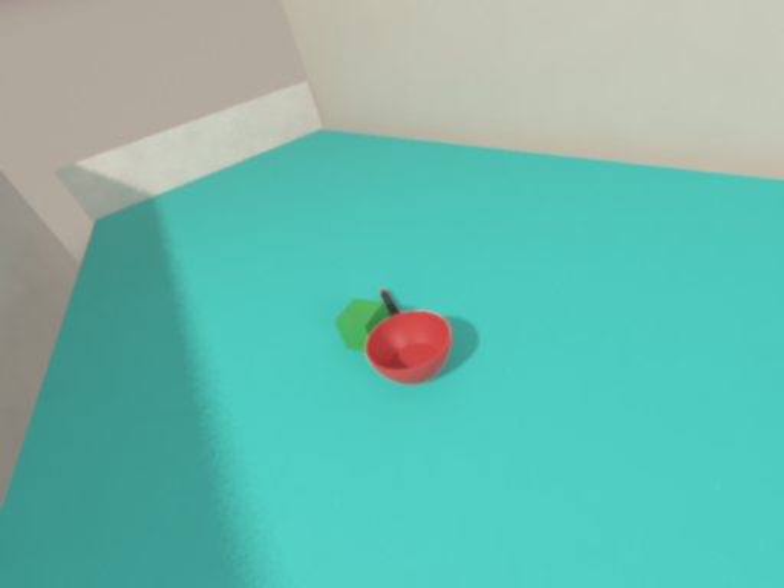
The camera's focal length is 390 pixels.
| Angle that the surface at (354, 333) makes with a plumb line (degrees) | 1 |
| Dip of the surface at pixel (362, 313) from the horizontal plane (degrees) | 1 |
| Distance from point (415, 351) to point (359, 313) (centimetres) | 7 |
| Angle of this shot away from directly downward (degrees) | 57 |
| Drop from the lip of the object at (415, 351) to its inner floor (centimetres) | 3 |
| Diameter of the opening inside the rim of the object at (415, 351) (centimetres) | 7 |
